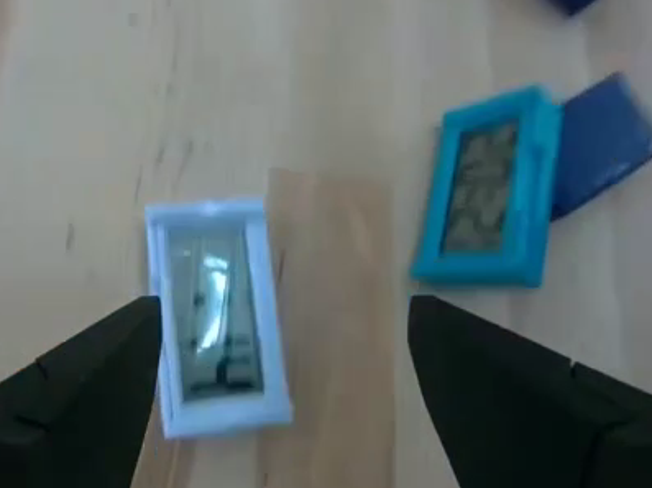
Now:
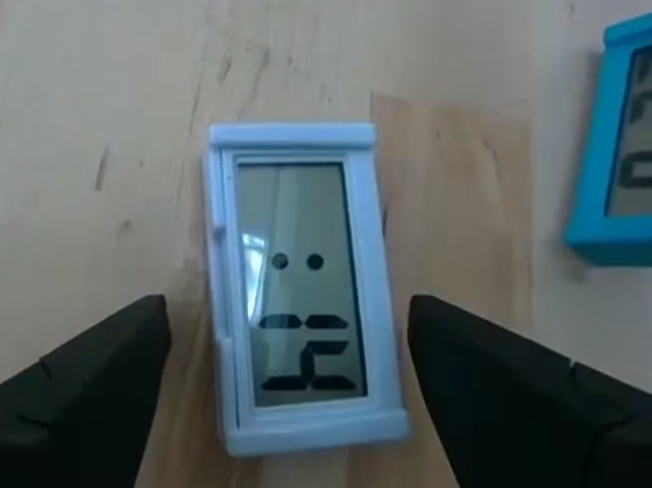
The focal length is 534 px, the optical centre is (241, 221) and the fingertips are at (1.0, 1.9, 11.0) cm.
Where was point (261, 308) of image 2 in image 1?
[189, 332]
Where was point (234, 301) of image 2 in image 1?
[168, 329]
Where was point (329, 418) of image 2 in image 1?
[237, 410]
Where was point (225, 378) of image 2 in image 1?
[162, 384]
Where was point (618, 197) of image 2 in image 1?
[447, 242]
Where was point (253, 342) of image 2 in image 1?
[182, 357]
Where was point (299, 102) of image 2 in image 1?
[216, 177]
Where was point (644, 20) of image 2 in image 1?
[465, 110]
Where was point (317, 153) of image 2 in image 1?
[225, 222]
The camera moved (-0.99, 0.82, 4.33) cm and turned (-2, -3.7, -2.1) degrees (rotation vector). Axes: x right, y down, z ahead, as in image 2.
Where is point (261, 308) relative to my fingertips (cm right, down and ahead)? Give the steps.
Match in image 1: (189, 332)
Lens distortion: small
Corrected for the turn = (189, 332) rotated by (2, 3.7, 2.1) degrees = (220, 311)
Disparity in x = 220 − 261 = -41 px
Pixels from centre = 220 − 241 = -21 px
Depth = (focal length × move right − pixels from centre × move ahead) / disparity = (534 × (-0.99) − (-21) × 4.33) / (-41) = (-528.66 − (-90.93)) / (-41) = -437.73 / (-41) = 10.7 cm
Right of the camera = (x − centre x) × depth / focal length = (261 − 241) × 10.7 / 534 = 0.4 cm
Down from the camera = (y − centre y) × depth / focal length = (308 − 221) × 10.7 / 534 = 1.7 cm
From the fingertips = (right, down, depth) − fingertips = (0.4, 1.7, 10.7) − (1.0, 1.9, 11.0) = (-0.6, -0.2, -0.3) cm
If I closed now, would that point be between the fingertips? yes
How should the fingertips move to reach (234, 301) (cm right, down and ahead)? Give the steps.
Match in image 1: (168, 329)
Lens distortion: small
Corrected for the turn = (168, 329) rotated by (2, 3.7, 2.1) degrees = (200, 307)
Disparity in x = 200 − 234 = -34 px
Pixels from centre = 200 − 241 = -41 px
Depth = (focal length × move right − pixels from centre × move ahead) / disparity = (534 × (-0.99) − (-41) × 4.33) / (-34) = (-528.66 − (-177.53)) / (-34) = -351.13 / (-34) = 10.3 cm
Right of the camera = (x − centre x) × depth / focal length = (234 − 241) × 10.3 / 534 = -0.1 cm
Down from the camera = (y − centre y) × depth / focal length = (301 − 221) × 10.3 / 534 = 1.5 cm
From the fingertips = (right, down, depth) − fingertips = (-0.1, 1.5, 10.3) − (1.0, 1.9, 11.0) = (-1.1, -0.4, -0.7) cm
If I closed now, would that point be between the fingertips? yes
